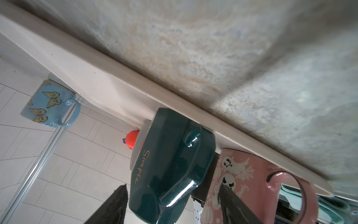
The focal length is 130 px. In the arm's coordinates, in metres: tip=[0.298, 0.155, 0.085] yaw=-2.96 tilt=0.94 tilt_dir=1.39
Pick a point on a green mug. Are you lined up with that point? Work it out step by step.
Green mug: at (170, 164)
Spot straight below the gripper: (200, 119)
Offset right in the picture ≈ -0.009 m
Offset up in the picture ≈ -0.026 m
Picture right, in the arm's axes = (cos(yaw), sin(yaw)) = (cos(-2.96), sin(-2.96)) = (-0.984, -0.181)
Picture up, in the arm's axes = (-sin(yaw), cos(yaw)) = (0.181, -0.984)
Move = offset right × picture right + offset up × picture up = -0.009 × (-0.984, -0.181) + (-0.026) × (0.181, -0.984) = (0.004, 0.027) m
Target = tip + move = (0.298, 0.155) + (0.004, 0.027) = (0.302, 0.182) m
Length of the move = √(0.004² + 0.027²) = 0.027 m
Lined up (within 0.02 m)? 0.027 ≥ 0.02, so no
